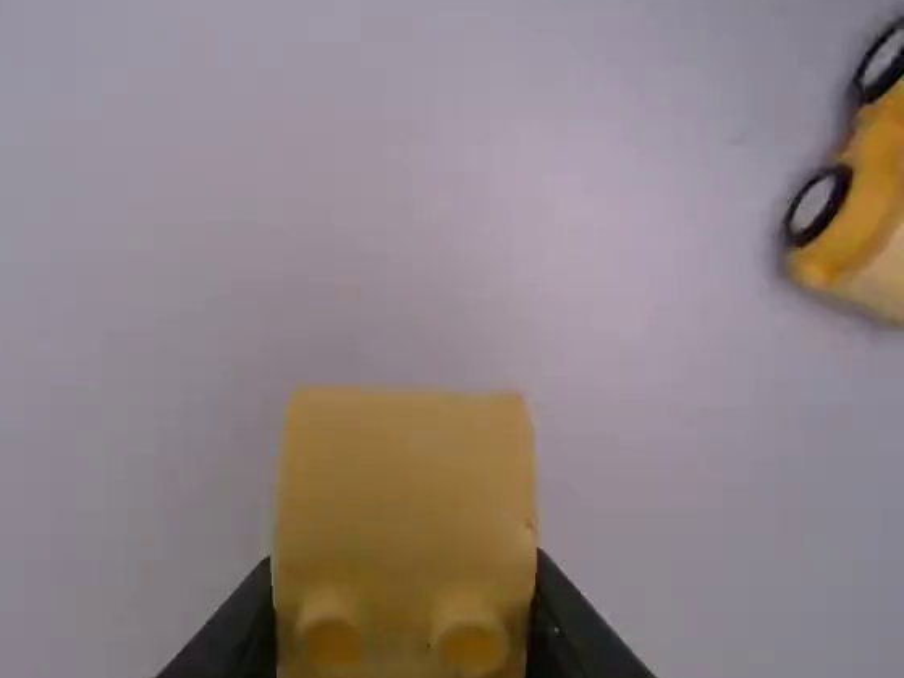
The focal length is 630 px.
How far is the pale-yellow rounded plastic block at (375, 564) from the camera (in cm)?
7.8
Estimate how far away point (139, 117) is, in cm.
23.1
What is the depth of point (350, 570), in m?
0.077
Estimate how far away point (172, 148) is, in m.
0.232
